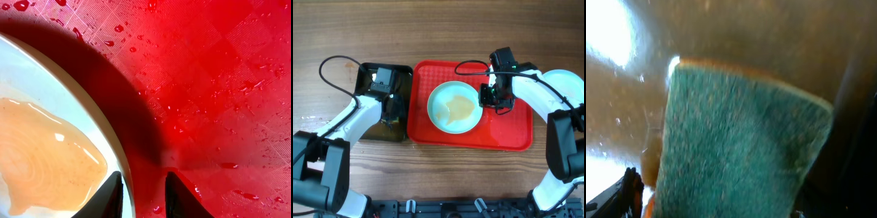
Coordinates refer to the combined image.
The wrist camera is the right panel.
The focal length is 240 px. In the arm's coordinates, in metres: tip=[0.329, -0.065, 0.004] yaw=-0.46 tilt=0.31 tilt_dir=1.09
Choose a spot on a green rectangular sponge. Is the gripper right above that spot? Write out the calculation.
Green rectangular sponge: pixel (736, 151)
Where the gripper would land: (713, 185)
Gap right in the image: about 0.008 m
Gap up in the image: about 0.018 m
Image right, in the arm's axes = (cos(yaw), sin(yaw)) = (cos(-0.46), sin(-0.46)) = (0.896, -0.444)
Image up, in the arm's axes = (-sin(yaw), cos(yaw)) = (0.444, 0.896)
Move = gap right * image right + gap up * image up = 0.008 * (0.896, -0.444) + 0.018 * (0.444, 0.896) = (0.015, 0.013) m
Goal = tip + move = (0.329, -0.065) + (0.015, 0.013) = (0.344, -0.052) m
Length of the move = sqrt(0.015^2 + 0.013^2) = 0.01985 m
Lined up (within 0.02 m)? 0.01985 < 0.02, so yes
